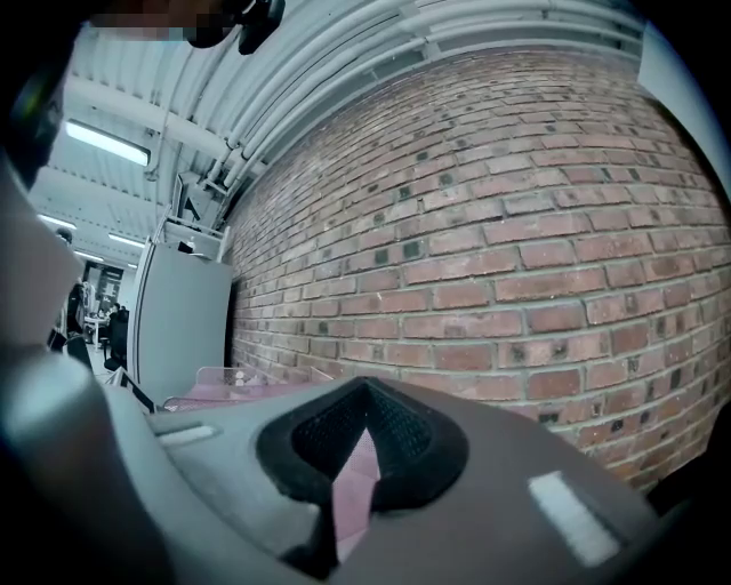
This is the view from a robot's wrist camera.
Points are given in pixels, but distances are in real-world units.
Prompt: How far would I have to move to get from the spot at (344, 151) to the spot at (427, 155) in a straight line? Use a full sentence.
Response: A string stretched from the spot at (344, 151) to the spot at (427, 155) would measure 42 cm.

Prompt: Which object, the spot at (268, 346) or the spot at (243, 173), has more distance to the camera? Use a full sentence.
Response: As for the spot at (268, 346) and the spot at (243, 173), the farther away is the spot at (243, 173).

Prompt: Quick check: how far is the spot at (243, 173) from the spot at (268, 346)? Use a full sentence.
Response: In the real scene, the spot at (243, 173) and the spot at (268, 346) are separated by 161 cm, point to point.

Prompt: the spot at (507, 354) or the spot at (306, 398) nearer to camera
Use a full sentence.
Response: Of the spot at (507, 354) and the spot at (306, 398), the lower depth value goes to the spot at (306, 398).

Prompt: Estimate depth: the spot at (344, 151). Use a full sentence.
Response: Looking through the camera, the spot at (344, 151) is about 63 cm away.

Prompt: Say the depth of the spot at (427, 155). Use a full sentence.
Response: The range from the camera to the spot at (427, 155) is 41 cm.

